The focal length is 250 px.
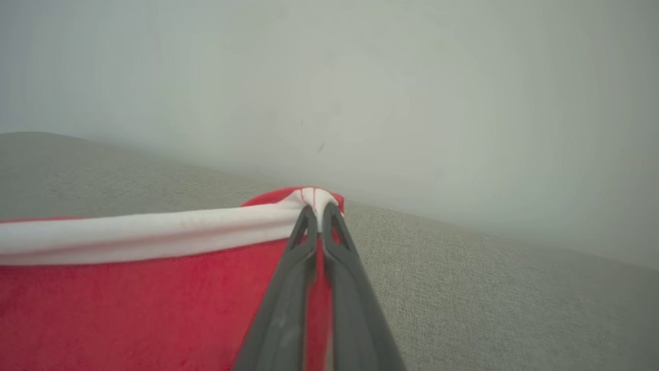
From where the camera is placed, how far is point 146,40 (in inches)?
15.69

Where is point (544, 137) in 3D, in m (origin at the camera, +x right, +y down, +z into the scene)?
(0.284, -0.090, 0.323)

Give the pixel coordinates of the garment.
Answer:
(144, 303)

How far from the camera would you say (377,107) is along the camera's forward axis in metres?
0.362

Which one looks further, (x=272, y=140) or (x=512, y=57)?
(x=272, y=140)

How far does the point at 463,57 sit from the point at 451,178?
0.165 metres

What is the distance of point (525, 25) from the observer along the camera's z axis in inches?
10.65

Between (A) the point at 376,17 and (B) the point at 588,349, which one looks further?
(A) the point at 376,17

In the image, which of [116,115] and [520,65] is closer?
[520,65]

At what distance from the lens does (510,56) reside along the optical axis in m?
0.290

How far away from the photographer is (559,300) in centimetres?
19.4

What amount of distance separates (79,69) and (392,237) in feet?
2.165

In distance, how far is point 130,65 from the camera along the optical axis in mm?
429

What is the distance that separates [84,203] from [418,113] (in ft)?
1.354

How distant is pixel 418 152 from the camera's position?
0.380m

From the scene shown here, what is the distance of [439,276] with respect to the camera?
20.7 cm

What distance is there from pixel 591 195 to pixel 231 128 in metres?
0.568

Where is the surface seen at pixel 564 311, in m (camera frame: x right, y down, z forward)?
(0.180, 0.081, 0.185)
